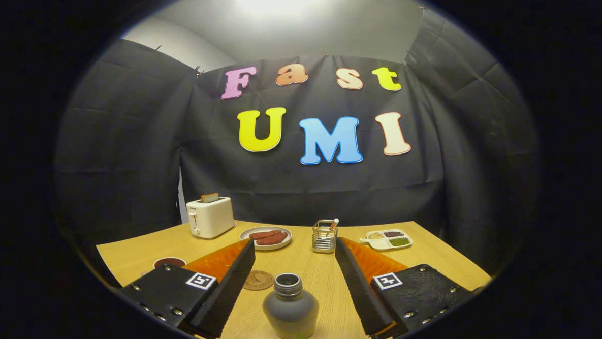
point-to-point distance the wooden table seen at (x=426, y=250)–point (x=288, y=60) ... 145.0 centimetres
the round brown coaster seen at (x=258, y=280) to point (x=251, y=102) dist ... 108.5 centimetres
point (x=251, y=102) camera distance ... 98.9 centimetres
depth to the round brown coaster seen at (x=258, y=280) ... 29.8 centimetres
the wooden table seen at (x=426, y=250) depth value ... 33.6 centimetres
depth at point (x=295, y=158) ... 86.6 centimetres
